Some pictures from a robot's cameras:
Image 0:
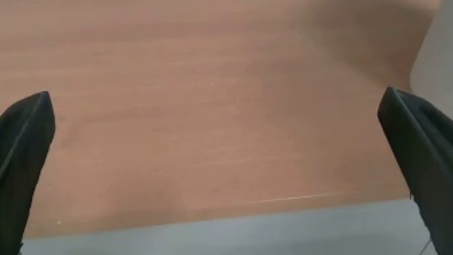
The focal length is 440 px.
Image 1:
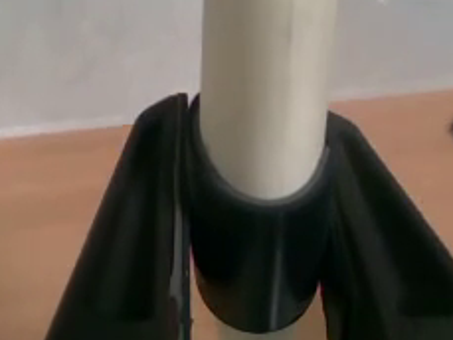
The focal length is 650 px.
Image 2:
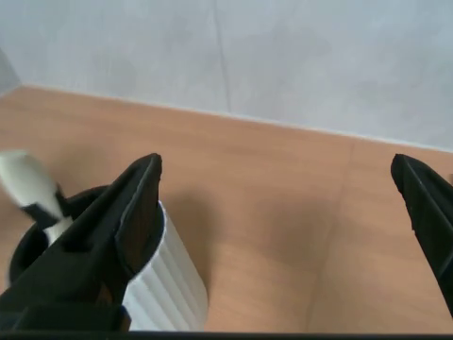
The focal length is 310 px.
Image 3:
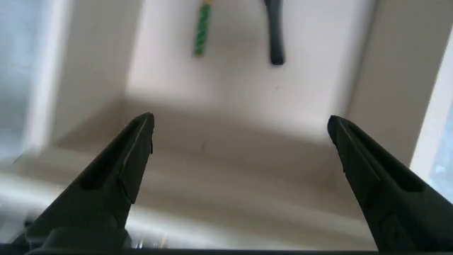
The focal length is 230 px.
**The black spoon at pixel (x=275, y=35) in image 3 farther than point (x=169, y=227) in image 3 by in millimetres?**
141 millimeters

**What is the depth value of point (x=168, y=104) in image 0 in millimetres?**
395 millimeters

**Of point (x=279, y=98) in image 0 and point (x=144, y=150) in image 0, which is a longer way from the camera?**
Point (x=279, y=98) in image 0

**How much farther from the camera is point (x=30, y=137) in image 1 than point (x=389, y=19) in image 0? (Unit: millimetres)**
114 millimeters

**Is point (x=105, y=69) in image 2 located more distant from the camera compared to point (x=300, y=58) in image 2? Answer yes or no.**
Yes

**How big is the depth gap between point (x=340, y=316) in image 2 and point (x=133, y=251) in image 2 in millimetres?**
303 millimeters

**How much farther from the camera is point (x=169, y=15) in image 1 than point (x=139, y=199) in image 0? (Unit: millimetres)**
315 millimeters

